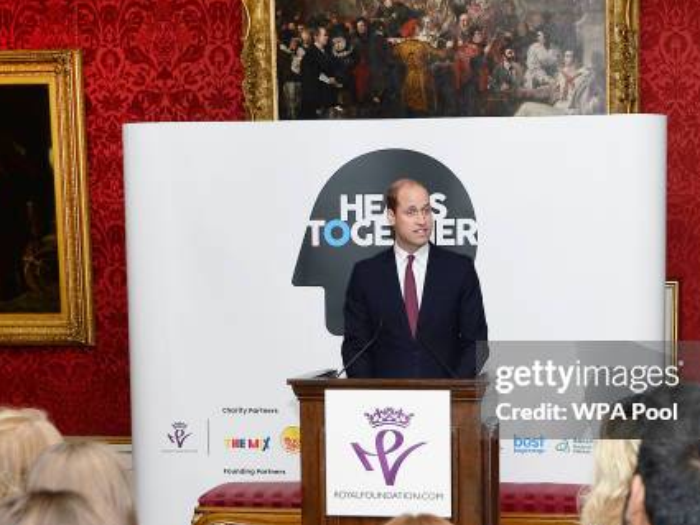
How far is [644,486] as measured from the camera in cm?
209

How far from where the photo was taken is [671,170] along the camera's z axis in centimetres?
692

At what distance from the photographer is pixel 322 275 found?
20.5 ft

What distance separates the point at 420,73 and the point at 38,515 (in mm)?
5042

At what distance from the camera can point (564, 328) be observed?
19.9 feet

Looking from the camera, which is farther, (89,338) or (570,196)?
(89,338)

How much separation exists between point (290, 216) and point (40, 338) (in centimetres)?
222

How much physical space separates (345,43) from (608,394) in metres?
3.12

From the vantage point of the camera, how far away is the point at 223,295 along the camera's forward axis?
6.31 meters

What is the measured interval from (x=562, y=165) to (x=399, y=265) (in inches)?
38.6

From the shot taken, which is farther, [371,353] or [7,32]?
[7,32]

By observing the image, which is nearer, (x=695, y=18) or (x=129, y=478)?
(x=129, y=478)

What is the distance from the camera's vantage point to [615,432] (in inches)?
109

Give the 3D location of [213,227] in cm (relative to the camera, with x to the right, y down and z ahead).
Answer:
(-71, -18, 631)

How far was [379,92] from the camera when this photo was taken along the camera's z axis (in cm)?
708

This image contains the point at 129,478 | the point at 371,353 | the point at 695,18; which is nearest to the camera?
the point at 129,478

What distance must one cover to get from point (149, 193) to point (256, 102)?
1.13m

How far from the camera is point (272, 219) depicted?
247 inches

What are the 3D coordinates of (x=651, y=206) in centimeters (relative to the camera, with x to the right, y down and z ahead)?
(149, -28, 594)

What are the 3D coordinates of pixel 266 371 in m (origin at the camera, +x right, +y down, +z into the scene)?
(-0.44, 0.57, 6.31)

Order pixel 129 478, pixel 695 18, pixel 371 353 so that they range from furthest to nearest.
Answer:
pixel 695 18
pixel 371 353
pixel 129 478

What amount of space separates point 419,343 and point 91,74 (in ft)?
9.98

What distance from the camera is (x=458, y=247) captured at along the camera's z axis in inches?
242
